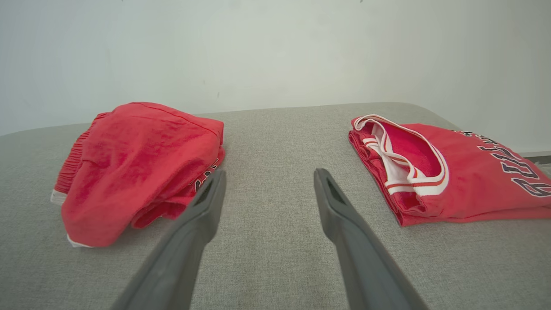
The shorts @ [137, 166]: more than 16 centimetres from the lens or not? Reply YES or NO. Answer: YES
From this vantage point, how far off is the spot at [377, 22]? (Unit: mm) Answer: 567 millimetres
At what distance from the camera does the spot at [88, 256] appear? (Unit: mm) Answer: 196 millimetres
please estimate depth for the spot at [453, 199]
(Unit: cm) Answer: 19.5 centimetres
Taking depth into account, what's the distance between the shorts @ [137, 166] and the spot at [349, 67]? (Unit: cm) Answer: 58.4 centimetres
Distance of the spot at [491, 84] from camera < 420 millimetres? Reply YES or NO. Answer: NO
